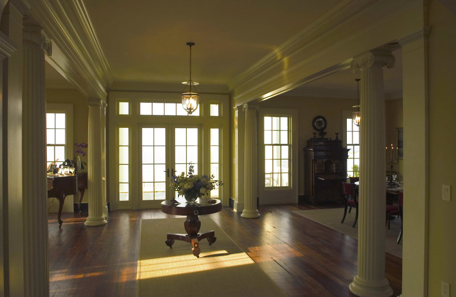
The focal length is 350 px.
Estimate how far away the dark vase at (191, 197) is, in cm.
530.5
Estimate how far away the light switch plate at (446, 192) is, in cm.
275.8
